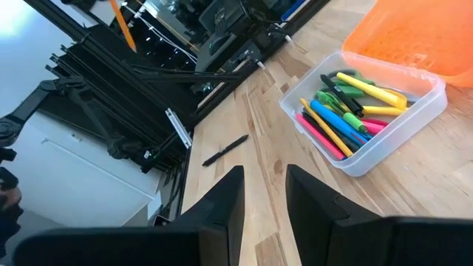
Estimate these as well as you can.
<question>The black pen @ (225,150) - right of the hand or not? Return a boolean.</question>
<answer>false</answer>
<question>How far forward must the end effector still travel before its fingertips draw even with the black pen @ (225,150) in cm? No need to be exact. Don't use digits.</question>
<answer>thirty-nine centimetres</answer>
